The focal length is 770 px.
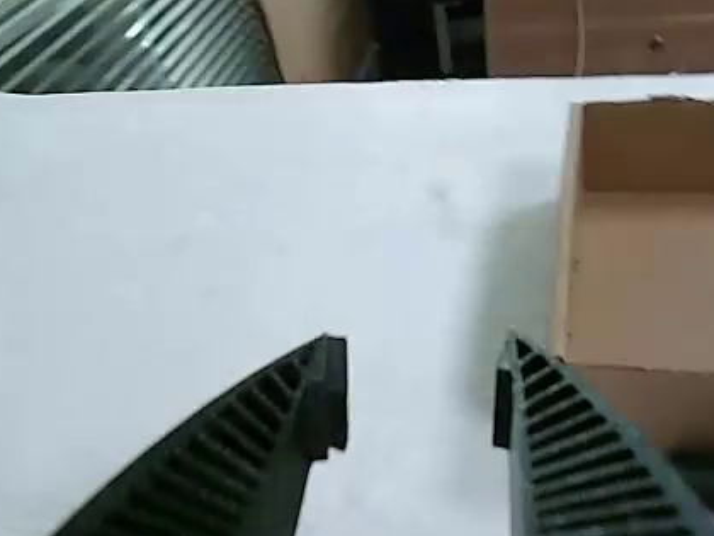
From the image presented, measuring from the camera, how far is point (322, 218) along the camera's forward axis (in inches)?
15.48

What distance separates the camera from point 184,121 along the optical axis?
1.628 feet

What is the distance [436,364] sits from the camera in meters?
0.306

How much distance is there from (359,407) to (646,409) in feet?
0.346

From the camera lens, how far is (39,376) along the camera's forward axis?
1.096 feet

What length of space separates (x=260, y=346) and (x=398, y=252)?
80 millimetres

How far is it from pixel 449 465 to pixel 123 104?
0.368 metres

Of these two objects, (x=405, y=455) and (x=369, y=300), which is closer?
(x=405, y=455)

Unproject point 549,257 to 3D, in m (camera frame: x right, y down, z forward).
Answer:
(0.088, -0.005, 0.345)

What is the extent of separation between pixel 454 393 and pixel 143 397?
125mm

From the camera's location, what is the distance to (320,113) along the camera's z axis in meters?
0.478

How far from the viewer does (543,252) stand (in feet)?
1.143

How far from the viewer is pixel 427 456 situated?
27.5 centimetres

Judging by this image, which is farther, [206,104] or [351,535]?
[206,104]

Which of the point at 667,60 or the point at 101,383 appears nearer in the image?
the point at 101,383

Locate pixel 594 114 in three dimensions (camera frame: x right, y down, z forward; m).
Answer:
(0.112, -0.072, 0.355)

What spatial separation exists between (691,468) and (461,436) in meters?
0.077

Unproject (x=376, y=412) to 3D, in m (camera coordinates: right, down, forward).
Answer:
(0.007, 0.054, 0.293)

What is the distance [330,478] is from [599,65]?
5.109 feet

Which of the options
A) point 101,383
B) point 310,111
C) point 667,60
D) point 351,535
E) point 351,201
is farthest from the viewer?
point 667,60

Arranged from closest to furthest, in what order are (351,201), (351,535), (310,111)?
(351,535) → (351,201) → (310,111)

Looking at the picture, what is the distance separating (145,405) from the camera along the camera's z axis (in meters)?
0.312

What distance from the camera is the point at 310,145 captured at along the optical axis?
17.69 inches
